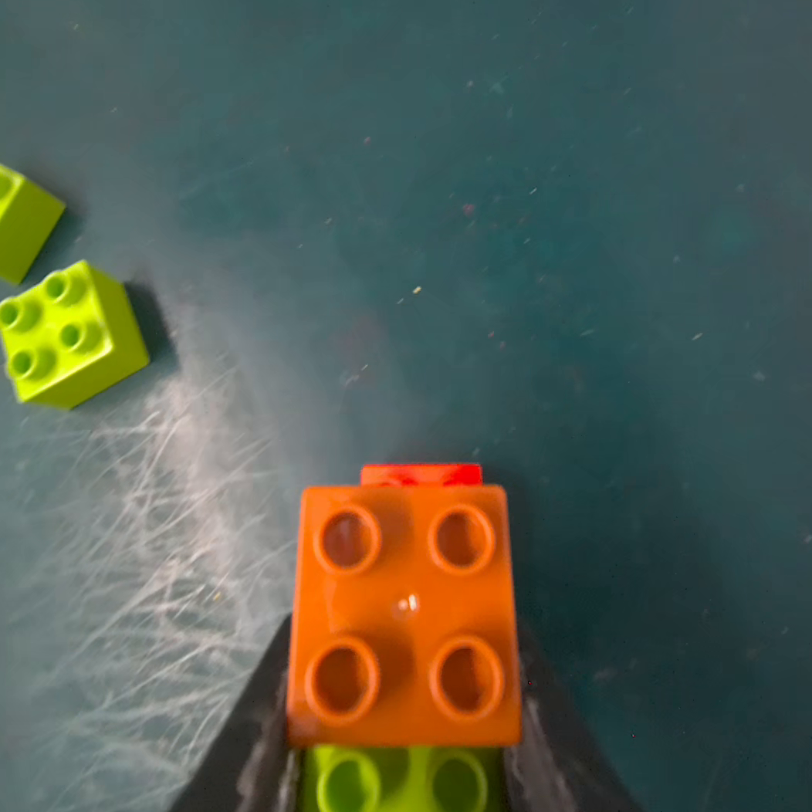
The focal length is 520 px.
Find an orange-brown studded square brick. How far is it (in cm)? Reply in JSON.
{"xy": [404, 662], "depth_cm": 6.8}
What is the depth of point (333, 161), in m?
0.19
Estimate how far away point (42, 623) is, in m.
0.16
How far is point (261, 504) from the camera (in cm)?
16.3
